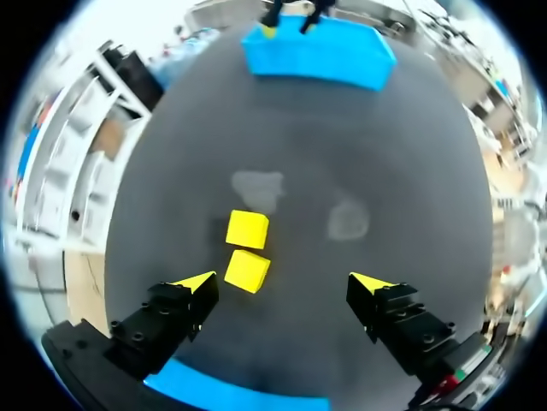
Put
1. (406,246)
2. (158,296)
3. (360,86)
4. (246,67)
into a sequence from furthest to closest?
1. (246,67)
2. (360,86)
3. (406,246)
4. (158,296)

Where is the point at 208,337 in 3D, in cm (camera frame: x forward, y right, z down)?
(15.8, -8.6, 15.0)

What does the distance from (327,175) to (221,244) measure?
13.8 centimetres

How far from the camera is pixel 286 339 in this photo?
15.5 cm

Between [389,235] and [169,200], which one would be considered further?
[169,200]

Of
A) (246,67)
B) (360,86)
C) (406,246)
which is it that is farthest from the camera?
(246,67)

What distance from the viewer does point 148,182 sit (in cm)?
21.0

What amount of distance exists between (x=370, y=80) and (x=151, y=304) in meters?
0.347

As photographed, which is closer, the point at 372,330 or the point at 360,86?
the point at 372,330

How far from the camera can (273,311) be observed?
0.164 m

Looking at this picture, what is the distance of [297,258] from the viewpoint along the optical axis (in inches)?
6.91

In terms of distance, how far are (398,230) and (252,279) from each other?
0.541 feet

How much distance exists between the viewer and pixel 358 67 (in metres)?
0.185

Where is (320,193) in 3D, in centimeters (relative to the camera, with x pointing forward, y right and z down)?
(18.9, 4.2, -1.7)

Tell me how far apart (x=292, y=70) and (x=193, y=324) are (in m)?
0.322

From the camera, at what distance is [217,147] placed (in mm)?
212

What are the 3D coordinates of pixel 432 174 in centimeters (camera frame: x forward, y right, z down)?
(18.5, 21.2, -5.0)

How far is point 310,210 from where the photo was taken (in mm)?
186

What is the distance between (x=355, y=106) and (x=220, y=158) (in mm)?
203

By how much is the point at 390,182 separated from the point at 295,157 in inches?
4.68

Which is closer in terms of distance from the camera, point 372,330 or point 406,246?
point 372,330

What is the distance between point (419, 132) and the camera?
202mm

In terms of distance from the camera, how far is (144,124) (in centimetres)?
101.4
